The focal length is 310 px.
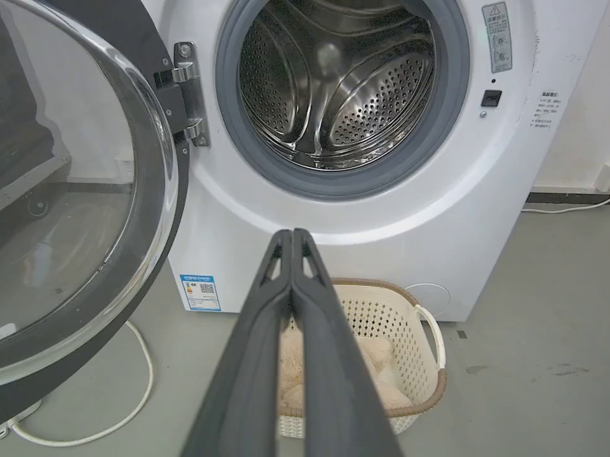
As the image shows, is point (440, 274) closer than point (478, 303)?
Yes

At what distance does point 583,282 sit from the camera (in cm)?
80.0

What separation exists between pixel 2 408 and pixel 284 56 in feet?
2.402

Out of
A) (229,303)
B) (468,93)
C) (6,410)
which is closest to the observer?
(6,410)

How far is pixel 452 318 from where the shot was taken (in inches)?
26.21

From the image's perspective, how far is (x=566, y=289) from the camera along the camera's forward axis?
0.784m

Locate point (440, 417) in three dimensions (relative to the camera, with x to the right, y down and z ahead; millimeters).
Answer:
(236, 331, 546)

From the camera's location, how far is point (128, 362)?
0.623 metres

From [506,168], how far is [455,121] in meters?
0.104

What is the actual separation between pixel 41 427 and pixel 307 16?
90.8 cm

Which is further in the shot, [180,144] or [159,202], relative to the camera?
[180,144]

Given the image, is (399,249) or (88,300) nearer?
(88,300)

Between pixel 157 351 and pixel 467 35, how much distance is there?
758 millimetres

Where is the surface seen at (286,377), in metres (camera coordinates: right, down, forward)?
(-0.029, 0.233, 0.489)

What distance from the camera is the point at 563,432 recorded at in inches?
20.51

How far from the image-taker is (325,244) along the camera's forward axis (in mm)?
550

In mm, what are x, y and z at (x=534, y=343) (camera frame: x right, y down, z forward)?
(491, 246, 663)

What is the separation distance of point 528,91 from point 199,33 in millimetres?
427

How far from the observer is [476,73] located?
0.396 metres

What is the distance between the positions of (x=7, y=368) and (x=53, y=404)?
47.3 centimetres

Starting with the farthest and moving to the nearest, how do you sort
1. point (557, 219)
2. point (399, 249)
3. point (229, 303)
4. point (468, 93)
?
point (557, 219) → point (229, 303) → point (399, 249) → point (468, 93)

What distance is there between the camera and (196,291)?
64.2 centimetres

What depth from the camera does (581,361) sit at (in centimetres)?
62.5
